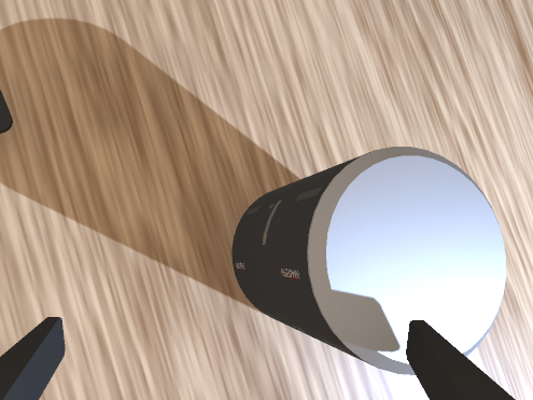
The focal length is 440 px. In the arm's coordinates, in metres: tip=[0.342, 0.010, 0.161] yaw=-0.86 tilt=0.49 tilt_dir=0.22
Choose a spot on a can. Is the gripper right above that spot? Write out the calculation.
Can: pixel (376, 254)
Going straight down, the gripper lands at: (188, 298)
Offset right in the picture ≈ 0.042 m
Offset up in the picture ≈ 0.024 m
Picture right, in the arm's axes = (cos(yaw), sin(yaw)) = (cos(-0.86), sin(-0.86)) = (0.652, -0.758)
Picture up, in the arm's axes = (-sin(yaw), cos(yaw)) = (0.758, 0.652)
Move = offset right × picture right + offset up × picture up = 0.042 × (0.652, -0.758) + 0.024 × (0.758, 0.652) = (0.046, -0.016) m
New position = tip + move = (0.342, 0.010) + (0.046, -0.016) = (0.388, -0.006) m
Distance to move = √(0.046² + (-0.016)²) = 0.049 m
Lined up (within 0.02 m)? 0.049 ≥ 0.02, so no
